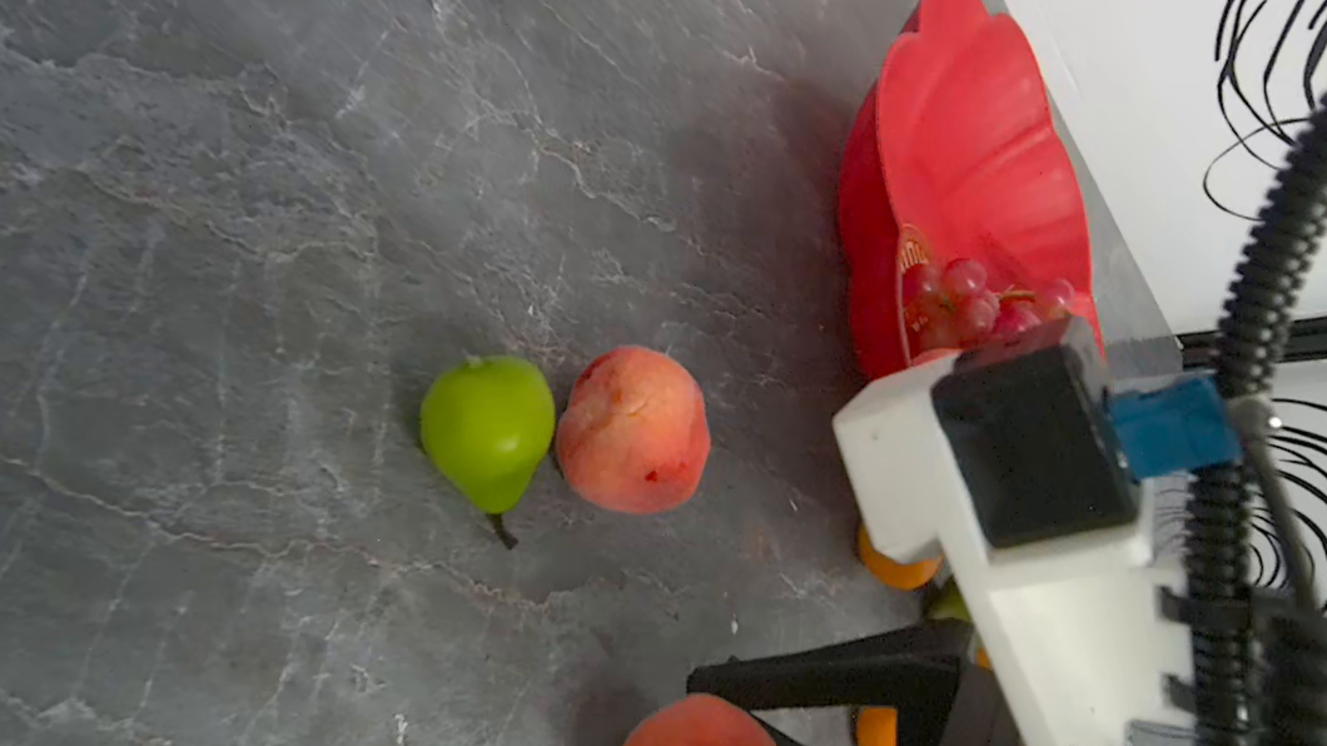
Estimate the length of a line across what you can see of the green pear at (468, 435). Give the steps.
True size ≈ 2.8 cm
Endpoints: (421, 418), (540, 462)
Apparent size = √((540 - 421)² + (462 - 418)²) = 127 px
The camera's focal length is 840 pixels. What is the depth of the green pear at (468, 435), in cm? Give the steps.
Distance = focal length · true size / apparent size = 840 · 2.8 / 127 = 18.5 cm
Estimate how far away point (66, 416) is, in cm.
15.1
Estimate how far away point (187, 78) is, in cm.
17.5
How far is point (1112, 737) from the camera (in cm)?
15.0
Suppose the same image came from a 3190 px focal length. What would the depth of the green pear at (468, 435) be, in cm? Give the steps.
Distance = focal length · true size / apparent size = 3190 · 2.8 / 127 = 70.3 cm
